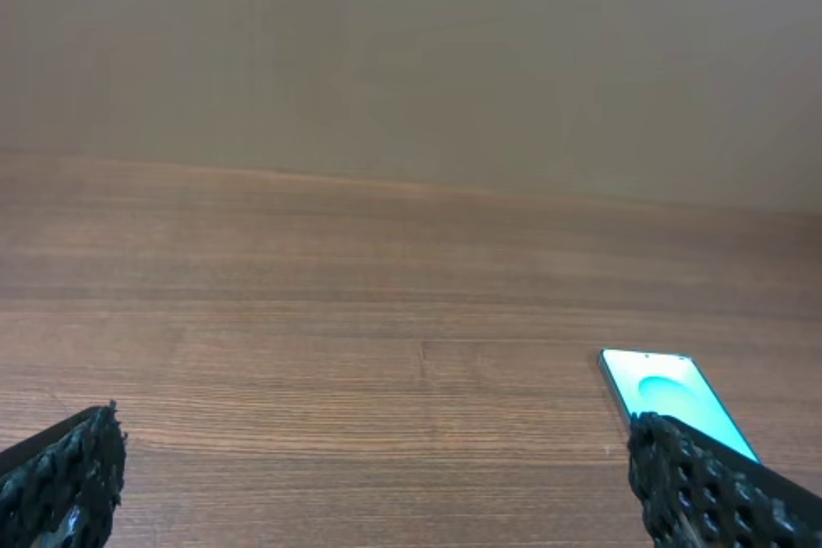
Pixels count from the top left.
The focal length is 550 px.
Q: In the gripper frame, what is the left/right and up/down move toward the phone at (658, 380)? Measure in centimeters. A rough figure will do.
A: Shift 19 centimeters to the right and 17 centimeters down.
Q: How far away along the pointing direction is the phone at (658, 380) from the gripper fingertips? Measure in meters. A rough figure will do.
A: Estimated 0.22 meters.
